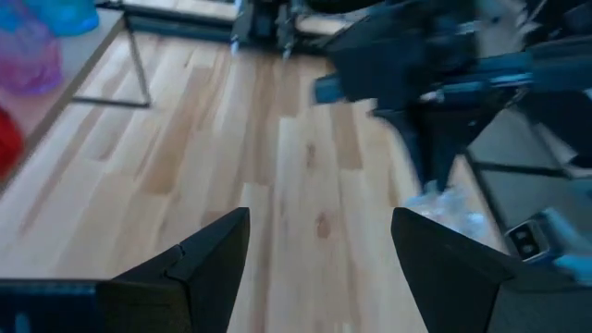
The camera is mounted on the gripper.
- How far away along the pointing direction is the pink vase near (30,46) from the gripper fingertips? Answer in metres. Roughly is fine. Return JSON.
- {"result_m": 0.15}
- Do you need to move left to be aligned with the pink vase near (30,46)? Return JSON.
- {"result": true}
